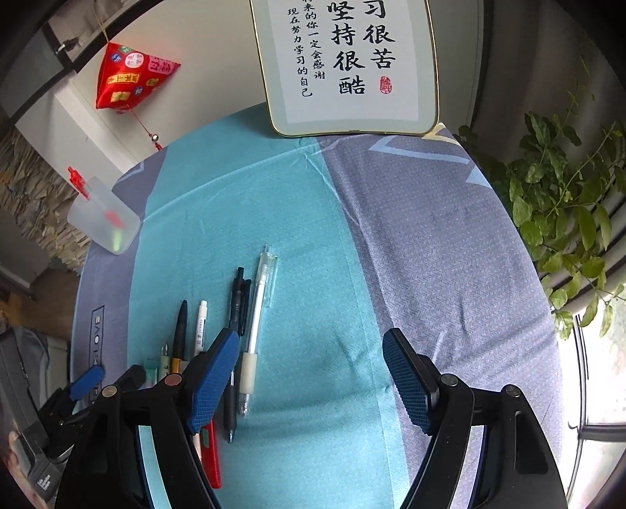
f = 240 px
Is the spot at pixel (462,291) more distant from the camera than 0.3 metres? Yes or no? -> No.
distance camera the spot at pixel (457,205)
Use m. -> It's roughly 0.180 metres from the lens.
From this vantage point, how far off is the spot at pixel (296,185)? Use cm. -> It's roughly 22.7 centimetres from the lens.
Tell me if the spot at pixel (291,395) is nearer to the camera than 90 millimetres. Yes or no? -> No.
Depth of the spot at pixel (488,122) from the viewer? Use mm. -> Approximately 527 millimetres.
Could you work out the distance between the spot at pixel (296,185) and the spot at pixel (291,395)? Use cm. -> It's about 18.6 centimetres.
